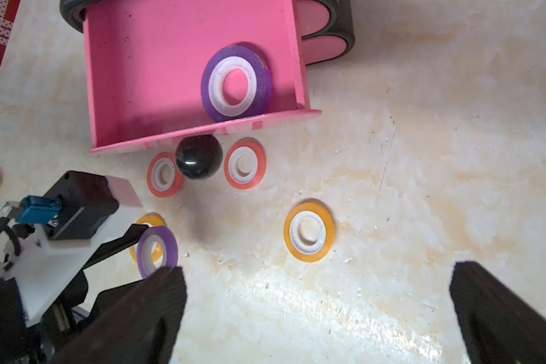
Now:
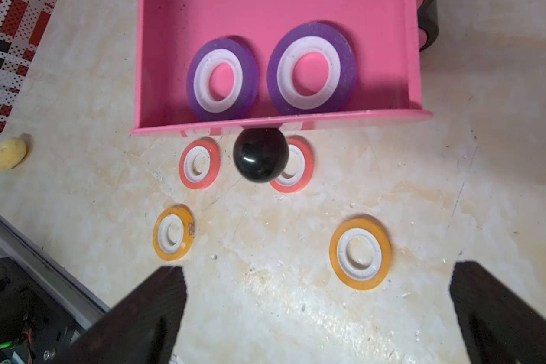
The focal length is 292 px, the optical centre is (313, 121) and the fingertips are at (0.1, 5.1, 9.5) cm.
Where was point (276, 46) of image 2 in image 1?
[206, 66]
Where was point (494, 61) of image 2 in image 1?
[404, 56]
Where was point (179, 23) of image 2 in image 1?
[125, 53]
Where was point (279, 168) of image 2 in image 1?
[215, 166]
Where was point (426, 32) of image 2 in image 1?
[344, 39]
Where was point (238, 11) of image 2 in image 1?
[174, 39]
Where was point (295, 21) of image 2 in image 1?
[220, 44]
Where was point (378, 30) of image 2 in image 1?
[281, 48]
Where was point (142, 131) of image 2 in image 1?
[98, 150]
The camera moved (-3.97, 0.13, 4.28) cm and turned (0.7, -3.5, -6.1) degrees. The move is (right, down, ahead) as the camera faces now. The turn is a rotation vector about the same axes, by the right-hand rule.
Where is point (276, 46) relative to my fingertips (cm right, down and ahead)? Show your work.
In image 1: (206, 66)
Lens distortion: small
Without the rotation = (206, 66) rotated by (-0.7, 3.5, 6.1) degrees = (232, 61)
Shift in x = 232 − 276 = -44 px
Pixels from centre = 232 − 313 = -81 px
Depth = (focal length × move right − pixels from centre × move ahead) ÷ shift = (292 × (-3.97) − (-81) × 4.28) ÷ (-44) = (-1159.24 − (-346.68)) ÷ (-44) = -812.56 ÷ (-44) = 18.5 cm
Right of the camera ≈ -2.4 cm
Down from the camera ≈ -4.5 cm
Offset = (right, down, depth) − fingertips = (-2.4, -4.5, 18.5) − (0.1, 5.1, 9.5) = (-2.5, -9.6, 9.0) cm
Between the fingers? no
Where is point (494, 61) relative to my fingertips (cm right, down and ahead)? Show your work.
In image 1: (404, 56)
Lens distortion: small
Without the rotation = (404, 56) rotated by (-0.7, 3.5, 6.1) degrees = (430, 70)
Shift in x = 430 − 494 = -64 px
Pixels from centre = 430 − 313 = 117 px
Depth = (focal length × move right − pixels from centre × move ahead) ÷ shift = (292 × (-3.97) − 117 × 4.28) ÷ (-64) = (-1159.24 − 500.76) ÷ (-64) = -1660 ÷ (-64) = 25.9 cm
Right of the camera ≈ 16.0 cm
Down from the camera ≈ -5.0 cm
Offset = (right, down, depth) − fingertips = (16.0, -5.0, 25.9) − (0.1, 5.1, 9.5) = (15.9, -10.1, 16.4) cm
Between the fingers? no
